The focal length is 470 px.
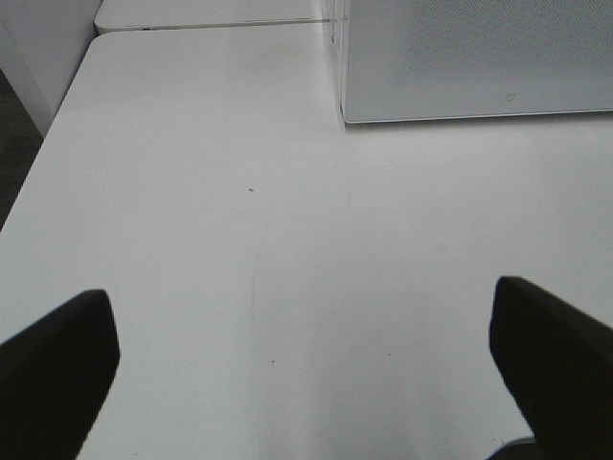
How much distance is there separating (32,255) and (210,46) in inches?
14.88

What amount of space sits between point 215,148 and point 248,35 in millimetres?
239

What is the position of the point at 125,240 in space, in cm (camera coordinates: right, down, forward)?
(-17.4, 3.0, 46.3)

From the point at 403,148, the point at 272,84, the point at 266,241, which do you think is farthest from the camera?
the point at 272,84

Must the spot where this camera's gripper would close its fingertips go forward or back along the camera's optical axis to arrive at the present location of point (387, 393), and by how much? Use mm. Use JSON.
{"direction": "forward", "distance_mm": 238}

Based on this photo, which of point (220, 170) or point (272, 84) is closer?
point (220, 170)

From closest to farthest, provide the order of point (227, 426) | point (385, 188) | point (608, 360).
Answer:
point (608, 360) → point (227, 426) → point (385, 188)

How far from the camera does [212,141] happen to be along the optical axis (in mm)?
551

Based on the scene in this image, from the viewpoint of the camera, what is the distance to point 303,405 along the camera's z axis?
1.167 feet

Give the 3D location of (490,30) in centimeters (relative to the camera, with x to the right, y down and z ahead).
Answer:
(17.9, -17.2, 45.8)

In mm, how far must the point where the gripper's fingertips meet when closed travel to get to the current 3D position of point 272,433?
260

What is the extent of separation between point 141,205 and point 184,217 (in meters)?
0.051

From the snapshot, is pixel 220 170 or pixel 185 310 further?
pixel 220 170

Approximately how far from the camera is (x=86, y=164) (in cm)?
53.4

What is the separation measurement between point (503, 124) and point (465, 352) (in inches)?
11.39

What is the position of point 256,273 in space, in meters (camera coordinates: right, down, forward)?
(-0.044, 0.059, 0.432)

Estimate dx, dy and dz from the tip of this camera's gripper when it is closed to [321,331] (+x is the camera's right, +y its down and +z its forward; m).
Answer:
(0.014, 0.070, 0.272)

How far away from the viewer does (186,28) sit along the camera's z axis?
0.715m

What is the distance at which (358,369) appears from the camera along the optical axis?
371 millimetres

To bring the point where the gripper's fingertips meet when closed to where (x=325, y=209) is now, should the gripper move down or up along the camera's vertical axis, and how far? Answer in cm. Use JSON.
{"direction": "up", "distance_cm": 3.1}

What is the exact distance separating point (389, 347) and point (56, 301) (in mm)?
292

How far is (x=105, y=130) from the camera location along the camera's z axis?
57.0 centimetres

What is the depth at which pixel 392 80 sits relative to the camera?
0.498m

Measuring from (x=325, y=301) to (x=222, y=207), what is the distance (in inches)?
5.92

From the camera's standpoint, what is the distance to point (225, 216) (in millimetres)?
477

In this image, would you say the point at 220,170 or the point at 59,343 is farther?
the point at 220,170

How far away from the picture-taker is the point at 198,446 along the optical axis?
34.1 cm
